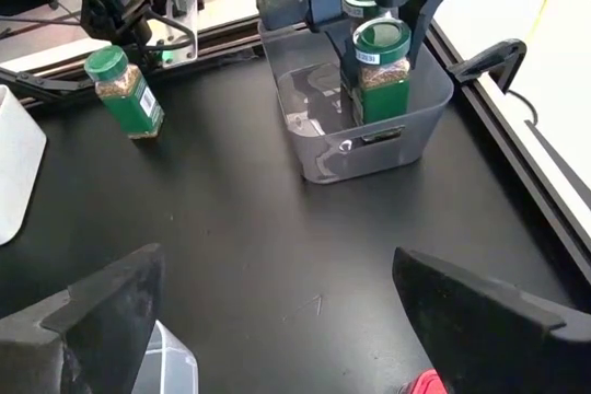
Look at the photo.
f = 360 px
What's the range from the camera to the grey bin at [344, 149] (inches)? Tell me briefly.
Around 12.1 inches.
Sideways distance, fingertips to the grey bin at [344, 149] (inches)? Tell me briefly.
2.9 inches to the right.
